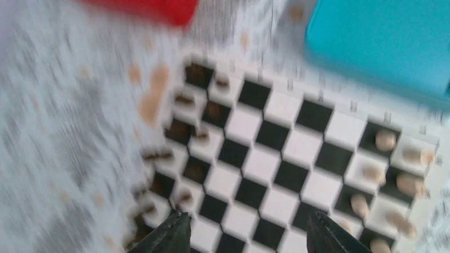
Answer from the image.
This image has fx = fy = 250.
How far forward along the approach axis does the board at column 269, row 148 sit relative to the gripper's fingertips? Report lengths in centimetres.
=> The approach depth from the fingertips to the board at column 269, row 148 is about 19.0 cm.
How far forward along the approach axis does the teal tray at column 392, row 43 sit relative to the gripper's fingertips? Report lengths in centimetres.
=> The approach depth from the fingertips to the teal tray at column 392, row 43 is about 21.4 cm.
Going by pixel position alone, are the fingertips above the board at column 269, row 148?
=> No.
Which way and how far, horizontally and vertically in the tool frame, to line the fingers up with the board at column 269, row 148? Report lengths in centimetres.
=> In the tool frame, pointing the fingers straight at the board at column 269, row 148 calls for a shift of 2.7 cm right and 6.5 cm down.
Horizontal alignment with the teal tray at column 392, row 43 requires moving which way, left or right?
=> Relative to the end effector, the teal tray at column 392, row 43 falls on the right.
